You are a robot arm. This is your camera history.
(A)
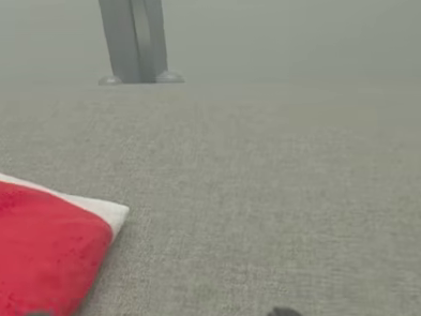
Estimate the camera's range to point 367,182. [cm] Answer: The depth is 27.6 cm.
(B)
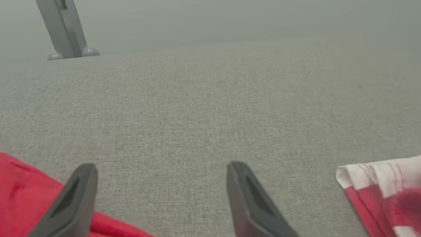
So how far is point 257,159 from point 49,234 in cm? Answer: approx 19.6 cm
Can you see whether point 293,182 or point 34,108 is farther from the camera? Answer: That would be point 34,108.
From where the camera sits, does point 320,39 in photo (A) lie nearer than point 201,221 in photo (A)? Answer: no
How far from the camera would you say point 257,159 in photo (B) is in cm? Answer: Roughly 25.1 cm.
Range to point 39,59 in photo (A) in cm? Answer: It's about 71.8 cm away.
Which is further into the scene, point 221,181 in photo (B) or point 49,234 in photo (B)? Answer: Point 221,181 in photo (B) sits farther back.
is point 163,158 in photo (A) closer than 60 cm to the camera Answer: yes
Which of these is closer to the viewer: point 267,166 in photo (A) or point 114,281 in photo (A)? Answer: The closer one is point 114,281 in photo (A).
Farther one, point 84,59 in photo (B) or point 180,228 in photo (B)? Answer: Point 84,59 in photo (B), by depth.
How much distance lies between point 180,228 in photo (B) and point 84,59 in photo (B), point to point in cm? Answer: Close to 29.3 cm.
